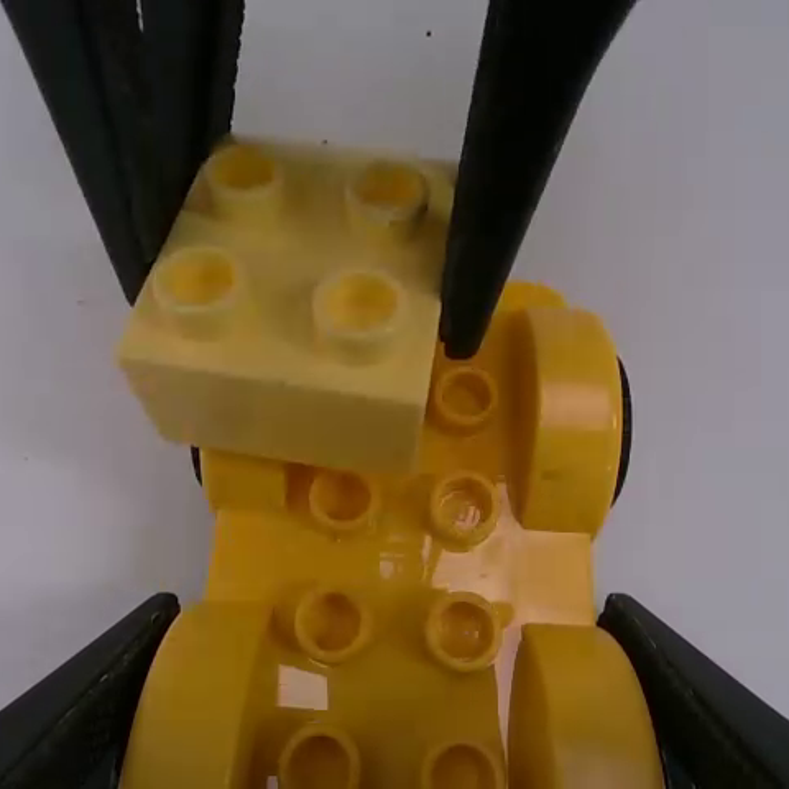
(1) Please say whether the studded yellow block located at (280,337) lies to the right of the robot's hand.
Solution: No.
